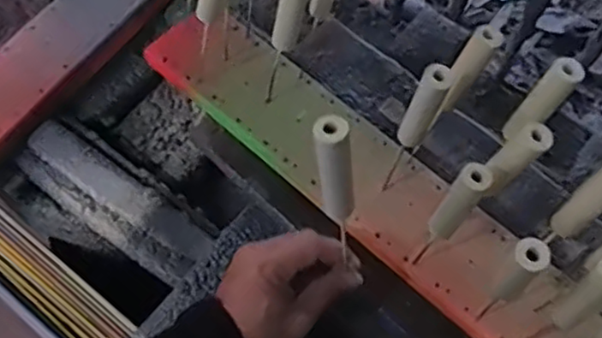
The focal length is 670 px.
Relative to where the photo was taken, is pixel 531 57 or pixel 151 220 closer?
pixel 151 220

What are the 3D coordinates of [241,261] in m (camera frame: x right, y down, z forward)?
(-0.042, 0.065, 0.476)

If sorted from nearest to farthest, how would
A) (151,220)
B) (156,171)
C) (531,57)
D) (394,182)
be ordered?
1. (394,182)
2. (151,220)
3. (156,171)
4. (531,57)

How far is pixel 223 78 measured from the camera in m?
0.63

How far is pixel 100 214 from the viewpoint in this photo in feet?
2.33

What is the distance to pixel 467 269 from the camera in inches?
22.11

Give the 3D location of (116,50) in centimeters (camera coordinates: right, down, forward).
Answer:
(-22.1, -14.3, 79.6)

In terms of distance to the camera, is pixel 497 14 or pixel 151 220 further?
pixel 497 14

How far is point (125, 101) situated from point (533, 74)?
4.257ft

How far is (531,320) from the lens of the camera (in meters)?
0.53

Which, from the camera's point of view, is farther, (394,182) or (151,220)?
(151,220)

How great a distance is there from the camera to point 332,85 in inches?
26.05

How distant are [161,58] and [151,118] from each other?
18.4 centimetres

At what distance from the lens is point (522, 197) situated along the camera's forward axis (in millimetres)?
623

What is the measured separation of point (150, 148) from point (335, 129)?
47.8cm

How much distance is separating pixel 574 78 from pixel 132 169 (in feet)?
1.61

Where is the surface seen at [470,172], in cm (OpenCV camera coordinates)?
(10.6, 0.2, 42.3)

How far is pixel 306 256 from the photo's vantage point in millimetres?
472

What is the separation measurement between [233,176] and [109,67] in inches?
11.15

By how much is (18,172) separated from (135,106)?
15.9 centimetres

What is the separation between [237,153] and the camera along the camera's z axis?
0.62 m

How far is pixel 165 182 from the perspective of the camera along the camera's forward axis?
777mm

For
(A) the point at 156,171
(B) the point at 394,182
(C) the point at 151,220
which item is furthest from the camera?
(A) the point at 156,171
